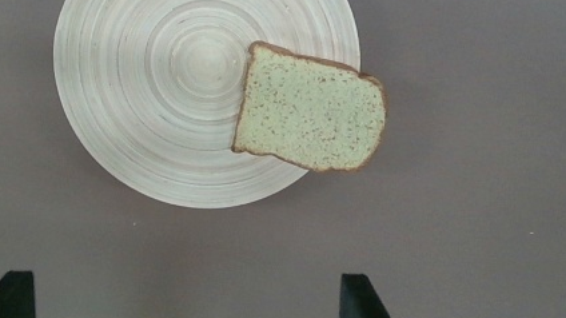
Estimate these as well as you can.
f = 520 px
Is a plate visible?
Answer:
yes
